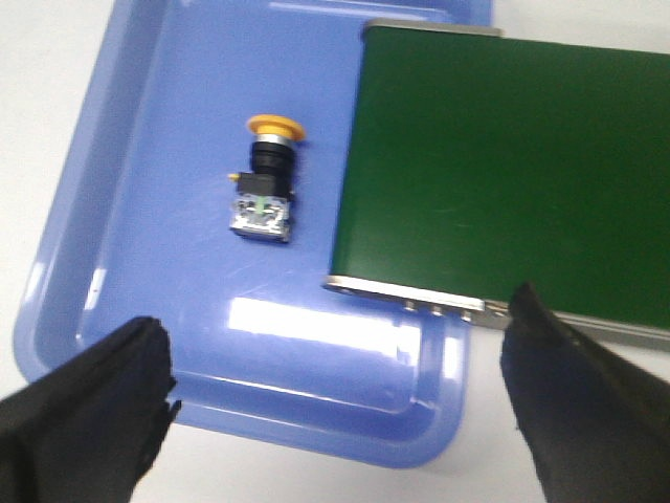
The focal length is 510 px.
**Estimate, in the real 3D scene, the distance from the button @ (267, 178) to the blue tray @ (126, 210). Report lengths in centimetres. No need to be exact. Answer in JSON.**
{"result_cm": 10}

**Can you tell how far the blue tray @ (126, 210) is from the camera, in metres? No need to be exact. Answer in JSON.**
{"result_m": 0.35}

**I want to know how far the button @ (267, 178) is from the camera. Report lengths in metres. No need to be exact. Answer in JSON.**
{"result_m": 0.32}

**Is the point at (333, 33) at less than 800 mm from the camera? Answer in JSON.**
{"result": true}

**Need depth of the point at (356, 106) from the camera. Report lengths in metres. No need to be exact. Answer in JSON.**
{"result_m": 0.29}

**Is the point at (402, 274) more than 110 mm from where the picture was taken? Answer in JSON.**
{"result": true}

